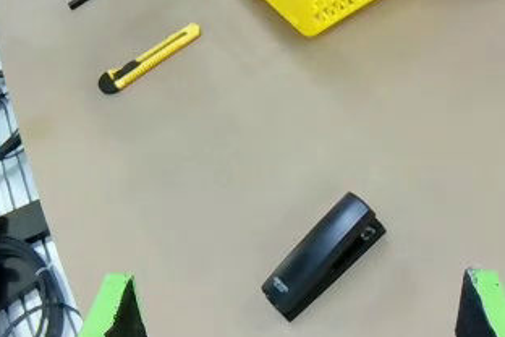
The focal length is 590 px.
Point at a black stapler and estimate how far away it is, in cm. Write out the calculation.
Location: (350, 229)
Edge pixels: (272, 302), (369, 209)
Size in the image = √((369 - 272)² + (302 - 209)²) = 134 px
True size ≈ 11.2 cm
Distance = focal length × true size / size in the image = 590 × 11.2 / 134 = 49.3 cm
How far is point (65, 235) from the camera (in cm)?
58.6
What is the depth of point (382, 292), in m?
0.48
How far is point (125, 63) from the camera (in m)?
0.73
